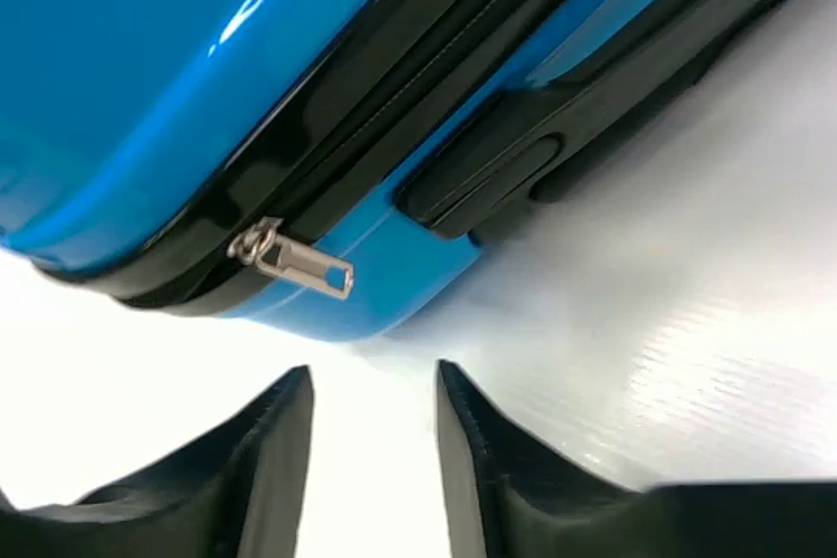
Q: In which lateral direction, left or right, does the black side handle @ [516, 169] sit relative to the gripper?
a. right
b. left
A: a
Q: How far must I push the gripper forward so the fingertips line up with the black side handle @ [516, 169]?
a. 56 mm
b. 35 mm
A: a
